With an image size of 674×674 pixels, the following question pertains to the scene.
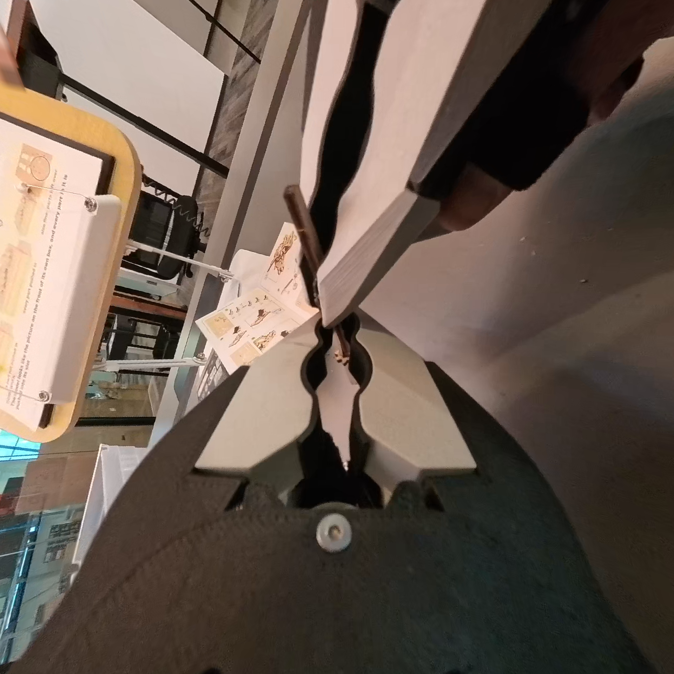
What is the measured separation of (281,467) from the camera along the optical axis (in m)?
0.07

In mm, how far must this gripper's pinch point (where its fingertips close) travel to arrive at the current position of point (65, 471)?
3623

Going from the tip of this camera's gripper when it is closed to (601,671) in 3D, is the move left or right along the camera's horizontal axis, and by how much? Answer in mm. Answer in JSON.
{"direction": "right", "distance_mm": 34}

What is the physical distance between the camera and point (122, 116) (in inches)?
57.72

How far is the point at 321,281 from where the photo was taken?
10.0cm

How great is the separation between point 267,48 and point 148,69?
4319 mm

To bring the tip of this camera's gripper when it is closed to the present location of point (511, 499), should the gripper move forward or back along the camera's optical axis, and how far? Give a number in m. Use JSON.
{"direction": "back", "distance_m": 0.094}

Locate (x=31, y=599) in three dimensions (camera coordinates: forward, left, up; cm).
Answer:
(342.1, 369.2, -317.0)

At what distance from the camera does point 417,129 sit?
0.06 m

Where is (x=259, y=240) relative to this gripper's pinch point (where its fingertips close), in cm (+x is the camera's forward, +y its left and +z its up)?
(25.6, 11.2, 12.4)

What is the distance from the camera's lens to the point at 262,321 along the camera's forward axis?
0.976ft

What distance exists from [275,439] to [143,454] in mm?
594

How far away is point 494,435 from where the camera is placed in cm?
7.0

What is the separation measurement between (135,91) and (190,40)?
47.45 inches

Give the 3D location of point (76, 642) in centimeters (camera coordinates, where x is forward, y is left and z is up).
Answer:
(3.8, 3.5, -4.1)

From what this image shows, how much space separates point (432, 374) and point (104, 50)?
5016 millimetres

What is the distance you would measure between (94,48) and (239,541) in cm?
501.9

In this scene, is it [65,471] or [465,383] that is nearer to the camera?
[465,383]

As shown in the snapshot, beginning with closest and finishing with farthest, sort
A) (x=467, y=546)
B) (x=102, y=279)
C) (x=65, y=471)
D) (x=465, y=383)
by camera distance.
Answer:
(x=467, y=546) < (x=465, y=383) < (x=102, y=279) < (x=65, y=471)

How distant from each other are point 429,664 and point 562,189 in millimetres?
184

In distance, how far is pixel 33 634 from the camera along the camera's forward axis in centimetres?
318.9

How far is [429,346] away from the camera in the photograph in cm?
17.8

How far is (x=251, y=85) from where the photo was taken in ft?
9.87

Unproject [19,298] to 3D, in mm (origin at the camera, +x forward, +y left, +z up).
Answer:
(286, 321, 39)

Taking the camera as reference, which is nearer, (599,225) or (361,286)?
(361,286)

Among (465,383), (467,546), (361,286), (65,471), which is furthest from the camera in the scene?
(65,471)
